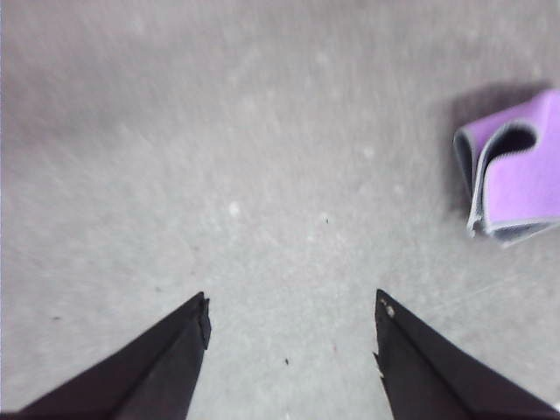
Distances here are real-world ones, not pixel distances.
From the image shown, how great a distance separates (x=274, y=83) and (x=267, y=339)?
21.4 centimetres

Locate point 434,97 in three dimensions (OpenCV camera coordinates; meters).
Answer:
(0.128, -0.100, 0.358)

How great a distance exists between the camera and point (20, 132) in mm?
286

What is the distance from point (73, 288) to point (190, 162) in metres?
0.129

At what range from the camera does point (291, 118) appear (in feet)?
1.082

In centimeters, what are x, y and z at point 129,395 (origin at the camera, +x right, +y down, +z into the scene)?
(-3.0, 3.5, 7.5)

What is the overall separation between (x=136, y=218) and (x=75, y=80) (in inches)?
4.31

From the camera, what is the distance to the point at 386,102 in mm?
348

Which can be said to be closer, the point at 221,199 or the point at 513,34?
the point at 221,199

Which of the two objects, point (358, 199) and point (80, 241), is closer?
point (80, 241)

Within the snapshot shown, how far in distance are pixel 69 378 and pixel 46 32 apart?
0.256m

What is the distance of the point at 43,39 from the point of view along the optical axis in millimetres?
286

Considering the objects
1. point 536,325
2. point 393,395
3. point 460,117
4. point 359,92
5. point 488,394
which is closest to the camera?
point 488,394

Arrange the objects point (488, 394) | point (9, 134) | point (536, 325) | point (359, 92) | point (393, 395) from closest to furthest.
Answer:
point (488, 394) → point (393, 395) → point (9, 134) → point (359, 92) → point (536, 325)

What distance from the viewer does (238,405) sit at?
333 millimetres

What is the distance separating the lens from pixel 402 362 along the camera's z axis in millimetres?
101

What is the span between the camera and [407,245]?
1.186 ft

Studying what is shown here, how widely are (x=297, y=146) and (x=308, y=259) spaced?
0.097 meters

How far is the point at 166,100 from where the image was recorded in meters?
0.307

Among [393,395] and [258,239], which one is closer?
[393,395]

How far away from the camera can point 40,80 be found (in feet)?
0.942

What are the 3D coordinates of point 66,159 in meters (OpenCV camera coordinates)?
(-0.165, -0.037, 0.294)

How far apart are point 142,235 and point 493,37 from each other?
35.7cm
